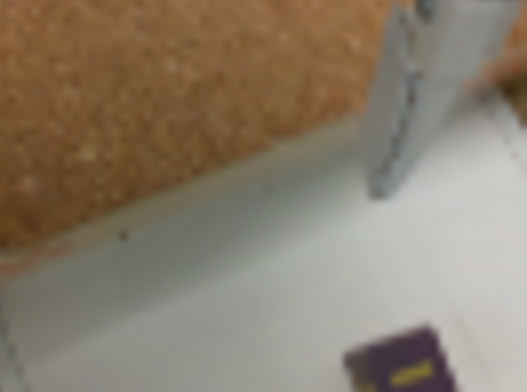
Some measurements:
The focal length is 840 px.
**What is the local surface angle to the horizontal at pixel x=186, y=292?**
2 deg

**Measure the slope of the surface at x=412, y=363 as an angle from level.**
10 deg

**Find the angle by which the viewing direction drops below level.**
72 deg

